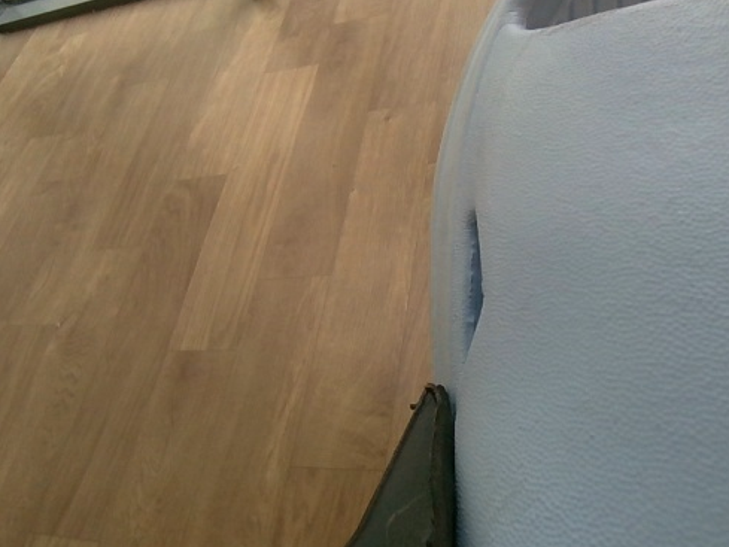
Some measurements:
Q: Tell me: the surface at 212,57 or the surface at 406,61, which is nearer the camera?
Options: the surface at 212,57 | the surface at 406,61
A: the surface at 406,61
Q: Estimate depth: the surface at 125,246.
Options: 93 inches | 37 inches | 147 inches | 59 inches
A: 37 inches
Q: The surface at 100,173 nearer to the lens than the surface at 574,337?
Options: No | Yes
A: No
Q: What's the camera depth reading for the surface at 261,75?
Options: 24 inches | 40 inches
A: 40 inches
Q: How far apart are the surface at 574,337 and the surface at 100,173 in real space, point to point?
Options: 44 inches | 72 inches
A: 44 inches
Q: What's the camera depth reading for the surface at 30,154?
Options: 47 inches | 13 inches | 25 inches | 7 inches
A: 47 inches
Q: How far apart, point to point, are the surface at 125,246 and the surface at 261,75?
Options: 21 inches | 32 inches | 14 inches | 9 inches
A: 14 inches
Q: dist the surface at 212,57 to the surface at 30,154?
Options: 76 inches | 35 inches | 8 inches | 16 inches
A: 16 inches
